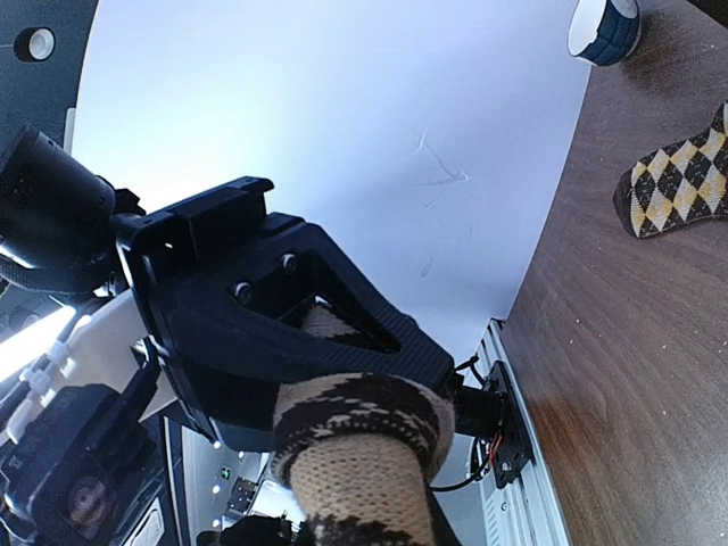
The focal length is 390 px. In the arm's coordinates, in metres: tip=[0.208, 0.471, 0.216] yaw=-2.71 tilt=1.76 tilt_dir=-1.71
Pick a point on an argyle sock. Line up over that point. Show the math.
Argyle sock: at (673, 188)
Spot straight below the gripper: (375, 476)
Gap right in the image ≈ 0.208 m
Gap up in the image ≈ 0.119 m
Image right, in the arm's axes = (cos(yaw), sin(yaw)) = (cos(-2.71), sin(-2.71)) = (-0.908, -0.418)
Image up, in the arm's axes = (-sin(yaw), cos(yaw)) = (0.418, -0.908)
Move = gap right * image right + gap up * image up = 0.208 * (-0.908, -0.418) + 0.119 * (0.418, -0.908) = (-0.139, -0.195) m
Target = tip + move = (0.208, 0.471) + (-0.139, -0.195) = (0.069, 0.276) m
Length of the move = sqrt((-0.139)^2 + (-0.195)^2) = 0.239 m
Lined up before moving (within 0.02 m)? 0.239 >= 0.02, so no
